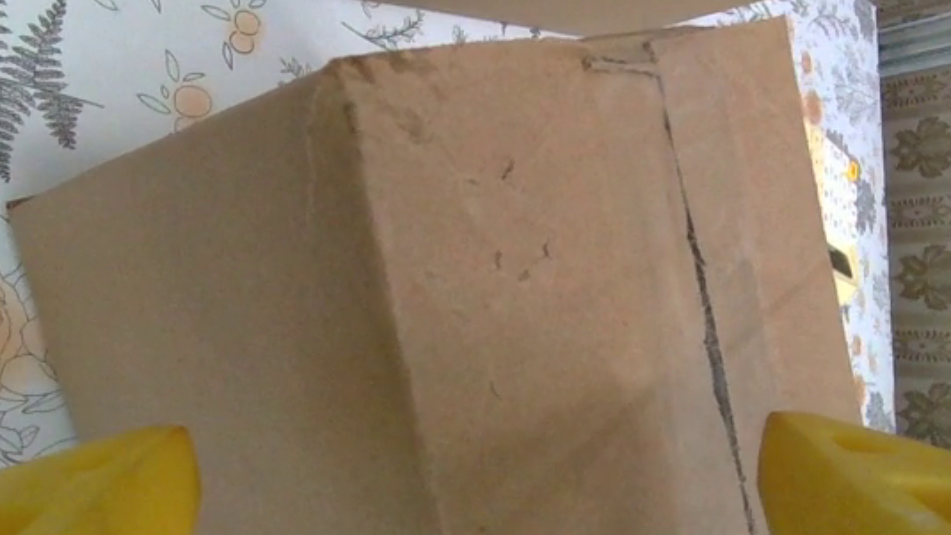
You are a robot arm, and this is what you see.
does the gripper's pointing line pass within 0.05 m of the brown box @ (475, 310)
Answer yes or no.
yes

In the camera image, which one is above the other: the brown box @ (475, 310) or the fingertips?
the brown box @ (475, 310)

